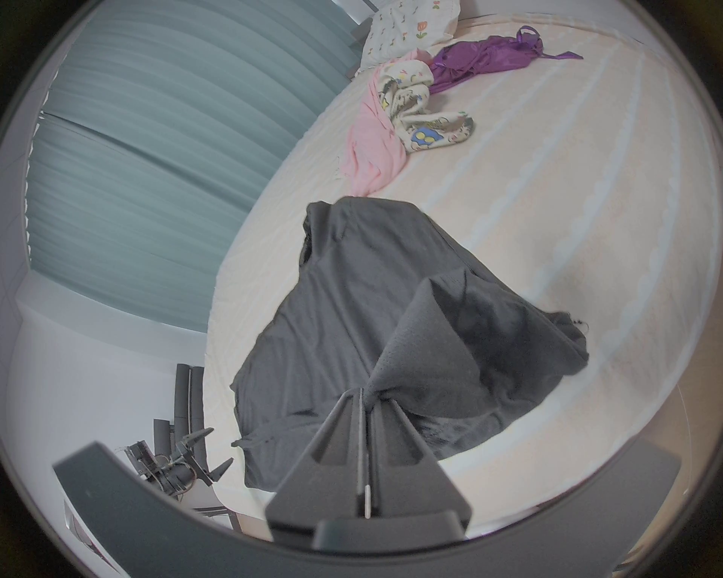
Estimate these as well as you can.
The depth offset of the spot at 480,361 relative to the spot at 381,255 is -9.9 cm.
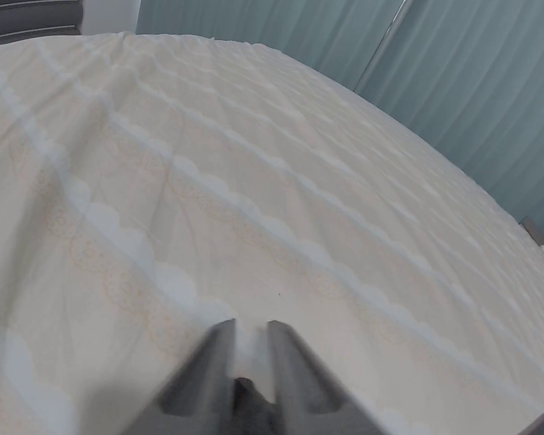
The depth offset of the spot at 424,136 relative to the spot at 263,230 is 91.5 cm.
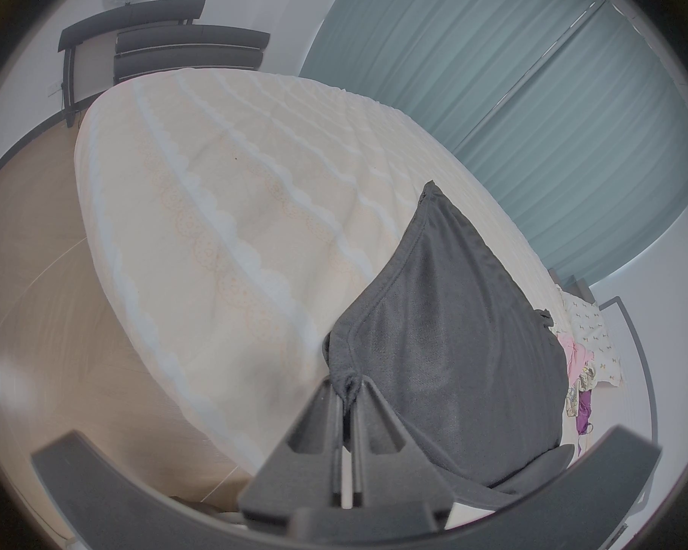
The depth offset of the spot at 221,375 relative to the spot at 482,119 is -87.5 cm.
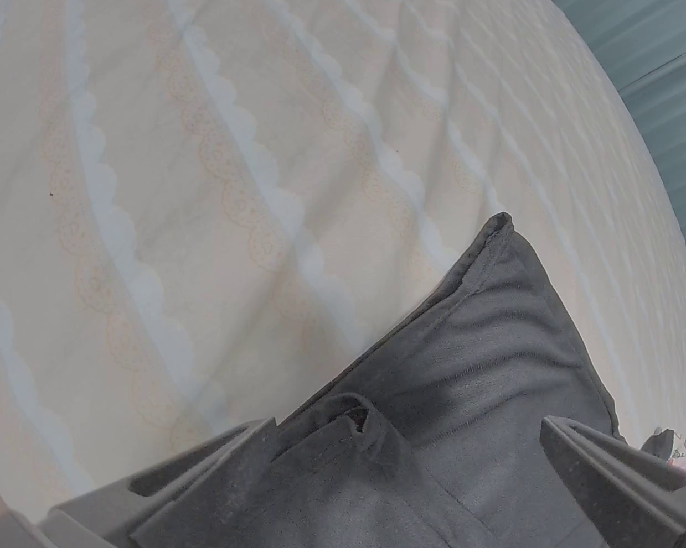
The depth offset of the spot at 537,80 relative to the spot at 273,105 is 14.4 cm.
